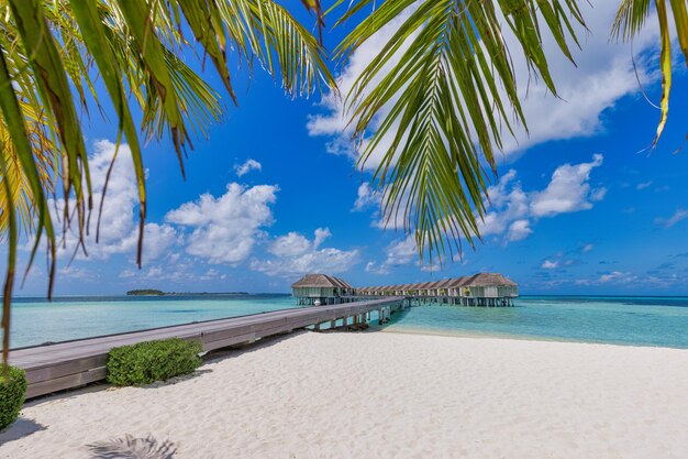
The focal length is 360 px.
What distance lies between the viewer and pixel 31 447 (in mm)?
3963

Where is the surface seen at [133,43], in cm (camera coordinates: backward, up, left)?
(-182, 94, 107)

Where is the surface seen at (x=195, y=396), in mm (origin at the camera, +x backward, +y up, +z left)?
(-5852, -2739, 2442)

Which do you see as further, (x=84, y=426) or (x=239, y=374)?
(x=239, y=374)

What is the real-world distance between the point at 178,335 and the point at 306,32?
25.9 ft

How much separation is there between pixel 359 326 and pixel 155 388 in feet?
46.7

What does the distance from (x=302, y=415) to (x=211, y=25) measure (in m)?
5.48

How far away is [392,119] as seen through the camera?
1774mm

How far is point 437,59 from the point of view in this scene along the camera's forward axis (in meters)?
1.64

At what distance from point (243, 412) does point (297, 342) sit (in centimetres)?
696

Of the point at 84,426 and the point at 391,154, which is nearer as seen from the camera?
the point at 391,154

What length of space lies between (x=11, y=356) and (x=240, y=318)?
25.0ft

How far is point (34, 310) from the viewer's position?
51594mm

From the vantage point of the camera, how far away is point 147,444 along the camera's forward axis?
413 centimetres

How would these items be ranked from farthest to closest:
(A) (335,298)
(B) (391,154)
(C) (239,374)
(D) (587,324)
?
1. (A) (335,298)
2. (D) (587,324)
3. (C) (239,374)
4. (B) (391,154)

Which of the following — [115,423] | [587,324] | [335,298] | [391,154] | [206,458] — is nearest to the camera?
[391,154]

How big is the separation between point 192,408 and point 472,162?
17.9 feet

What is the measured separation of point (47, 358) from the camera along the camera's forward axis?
5816 millimetres

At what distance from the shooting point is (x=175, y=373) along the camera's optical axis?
6754mm

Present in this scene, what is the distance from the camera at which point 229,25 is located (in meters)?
1.89

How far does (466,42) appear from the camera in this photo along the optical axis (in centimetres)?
149

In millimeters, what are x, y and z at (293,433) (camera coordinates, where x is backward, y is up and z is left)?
(-4621, -2633, 648)

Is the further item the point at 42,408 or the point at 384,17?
the point at 42,408
